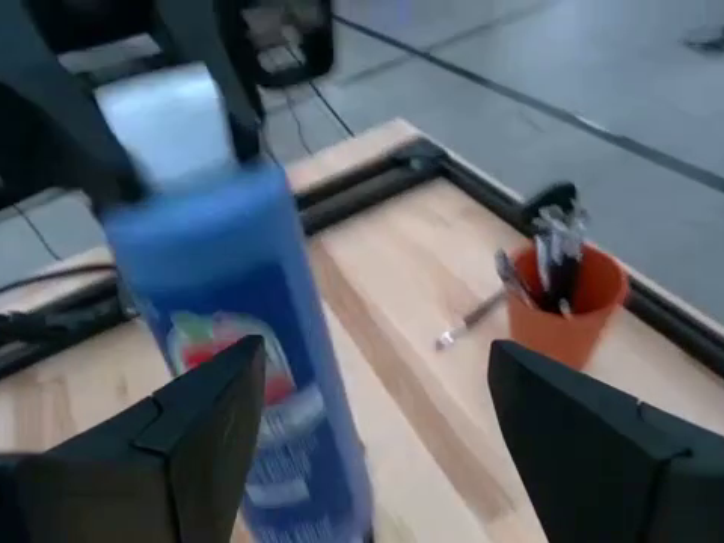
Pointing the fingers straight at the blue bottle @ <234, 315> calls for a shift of 3.6 cm left and 0.1 cm up.
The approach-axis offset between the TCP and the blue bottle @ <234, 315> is 1.8 cm.
